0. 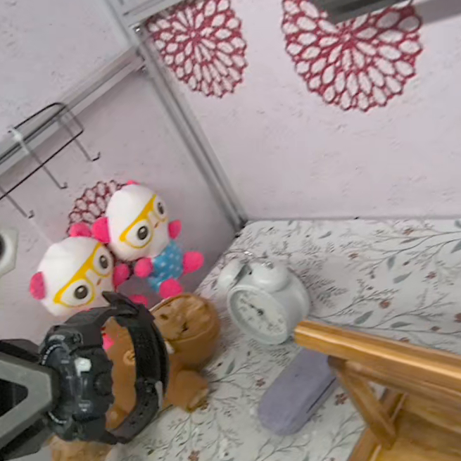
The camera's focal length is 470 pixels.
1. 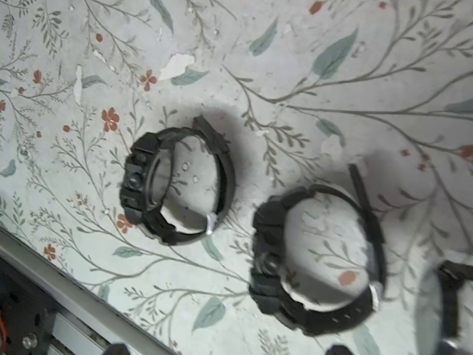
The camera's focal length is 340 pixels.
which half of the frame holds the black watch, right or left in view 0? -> Left
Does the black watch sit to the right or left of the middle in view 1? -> Right
